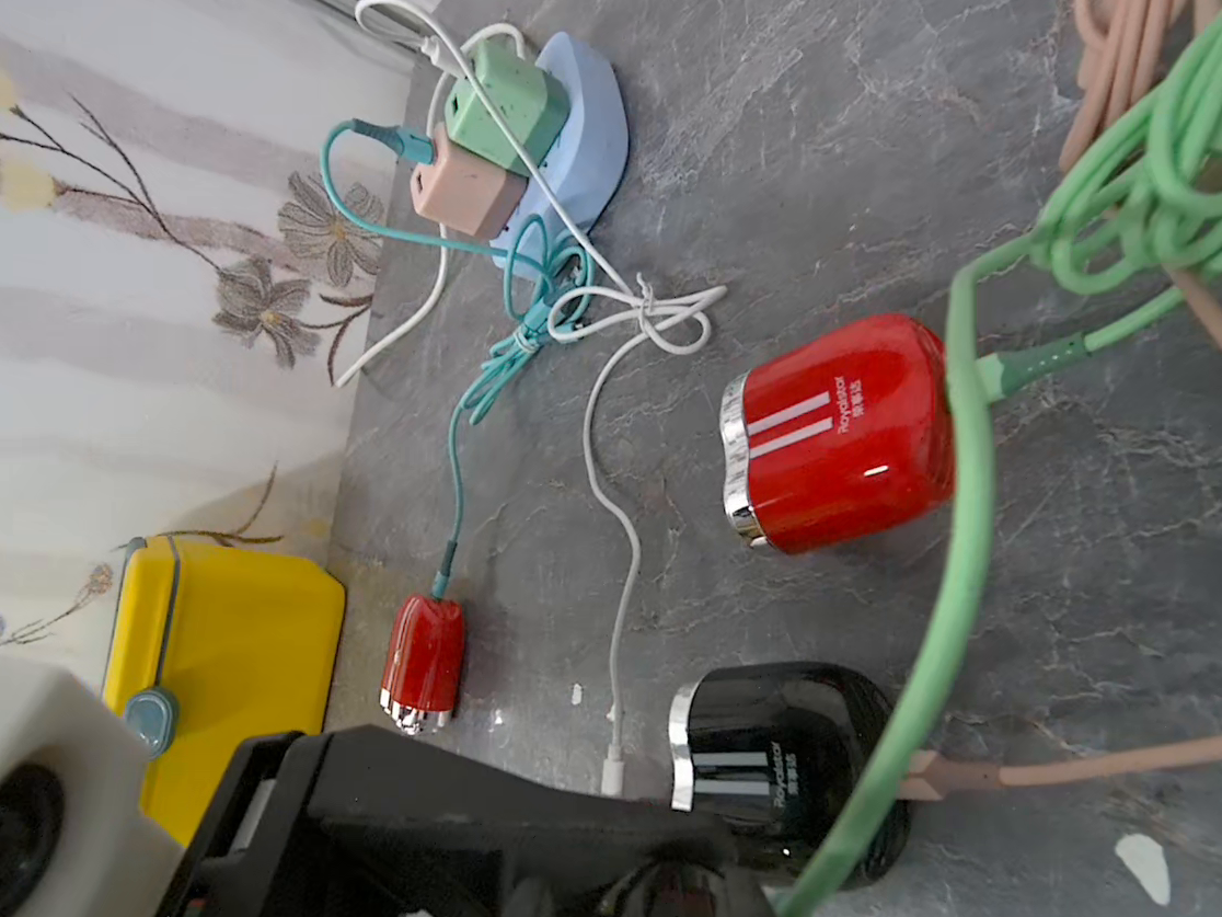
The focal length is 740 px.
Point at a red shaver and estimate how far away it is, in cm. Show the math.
Pixel: (839, 419)
Opposite edges: (811, 344), (862, 535)
Size in pixels = √((862 - 811)² + (535 - 344)²) = 198 px
Actual size ≈ 5.1 cm
Distance from the camera = focal length × actual size / size in pixels = 740 × 5.1 / 198 = 19.1 cm
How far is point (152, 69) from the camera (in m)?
0.659
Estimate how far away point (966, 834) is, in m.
0.182
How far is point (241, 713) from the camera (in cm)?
58.7
